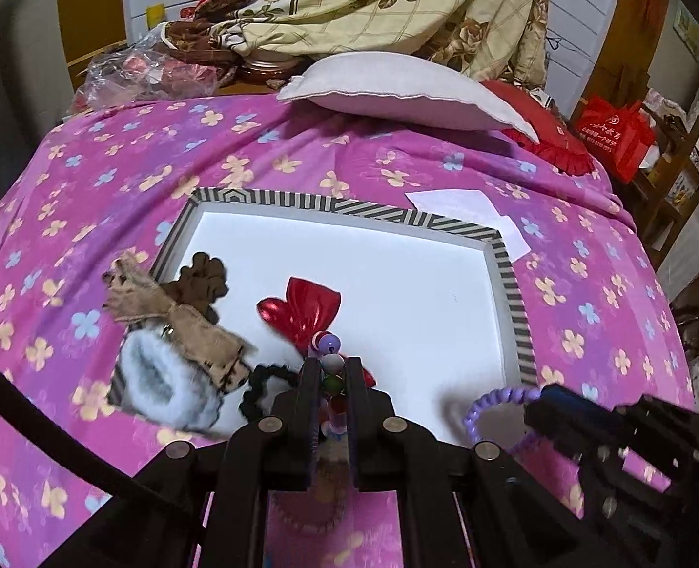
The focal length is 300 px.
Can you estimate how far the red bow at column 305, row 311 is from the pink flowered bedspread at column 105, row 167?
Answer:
0.430 m.
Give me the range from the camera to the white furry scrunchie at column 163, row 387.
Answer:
0.161 m.
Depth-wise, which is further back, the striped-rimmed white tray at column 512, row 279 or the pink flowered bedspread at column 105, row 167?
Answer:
The pink flowered bedspread.
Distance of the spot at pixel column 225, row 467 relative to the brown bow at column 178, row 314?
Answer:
0.163 m.
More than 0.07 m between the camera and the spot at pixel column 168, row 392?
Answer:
Yep.
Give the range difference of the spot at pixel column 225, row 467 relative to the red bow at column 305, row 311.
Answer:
-0.176 m.
